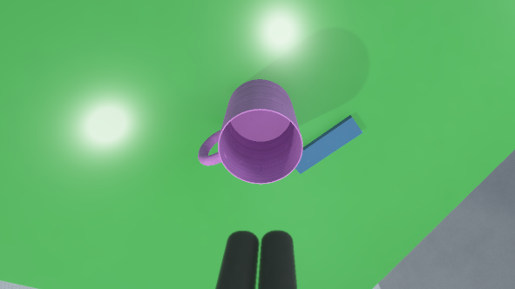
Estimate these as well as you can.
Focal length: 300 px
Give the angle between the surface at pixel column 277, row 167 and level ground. Roughly 90 deg.
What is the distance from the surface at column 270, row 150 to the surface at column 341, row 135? Roughly 9 centimeters.
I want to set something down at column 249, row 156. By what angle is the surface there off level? Roughly 89 deg.
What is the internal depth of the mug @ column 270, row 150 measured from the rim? Roughly 8 centimeters.
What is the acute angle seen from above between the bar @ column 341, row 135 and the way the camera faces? Roughly 49 deg.
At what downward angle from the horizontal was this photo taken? Roughly 62 deg.
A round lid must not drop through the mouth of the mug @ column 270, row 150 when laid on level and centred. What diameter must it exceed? Roughly 7 centimeters.
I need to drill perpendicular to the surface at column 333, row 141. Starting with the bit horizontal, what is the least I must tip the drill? Roughly 90 deg.
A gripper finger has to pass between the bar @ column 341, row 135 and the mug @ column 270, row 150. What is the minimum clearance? Roughly 3 centimeters.
